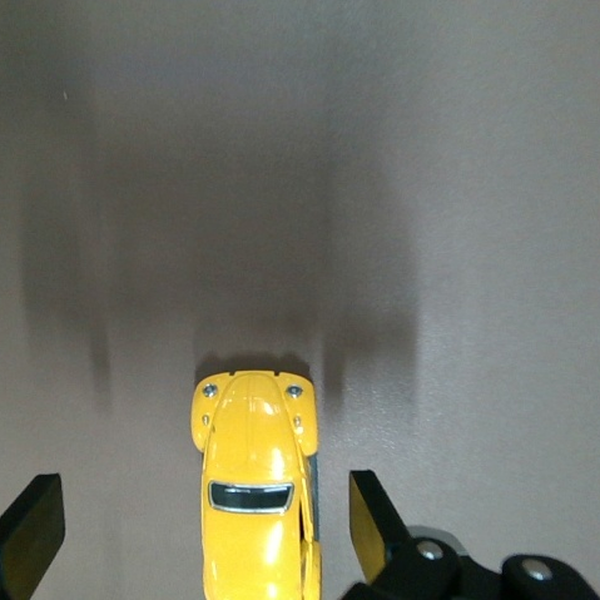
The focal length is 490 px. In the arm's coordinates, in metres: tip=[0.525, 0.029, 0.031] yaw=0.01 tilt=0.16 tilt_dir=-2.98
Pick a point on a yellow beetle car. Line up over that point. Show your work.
Yellow beetle car: pixel (254, 417)
Going straight down, the gripper lands at: (207, 477)
Gap right in the image: about 0.016 m
Gap up in the image: about 0.021 m
Image right, in the arm's axes = (cos(yaw), sin(yaw)) = (cos(0.01), sin(0.01)) = (1.000, 0.010)
Image up, in the arm's axes = (-sin(yaw), cos(yaw)) = (-0.010, 1.000)
Move = gap right * image right + gap up * image up = 0.016 * (1.000, 0.010) + 0.021 * (-0.010, 1.000) = (0.016, 0.021) m
New position = tip + move = (0.525, 0.029) + (0.016, 0.021) = (0.541, 0.050) m
Length of the move = sqrt(0.016^2 + 0.021^2) = 0.026 m
Already lined up (within 0.02 m)? 0.026 >= 0.02, so no
